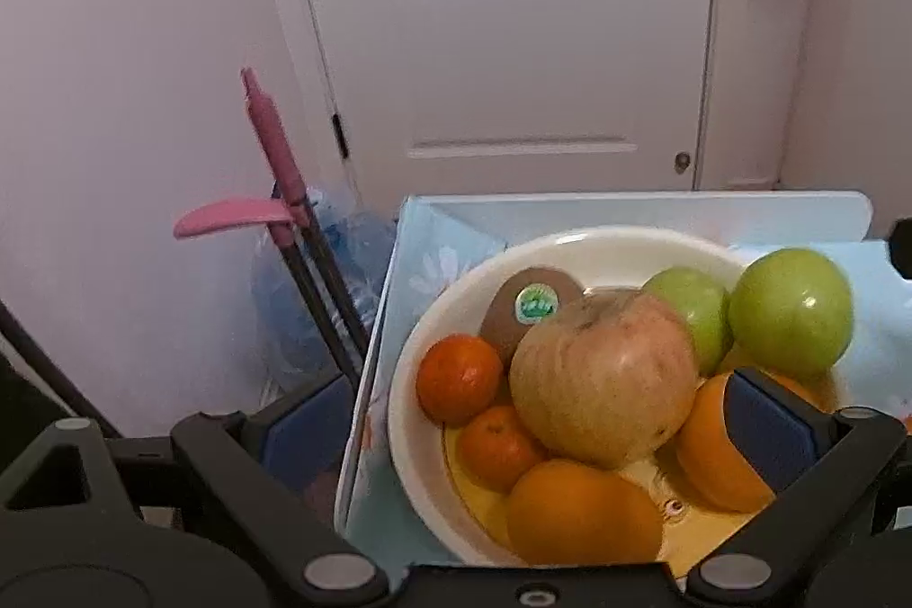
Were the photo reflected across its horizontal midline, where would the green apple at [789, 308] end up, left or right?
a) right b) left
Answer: a
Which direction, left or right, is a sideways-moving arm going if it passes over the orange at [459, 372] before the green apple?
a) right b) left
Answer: a
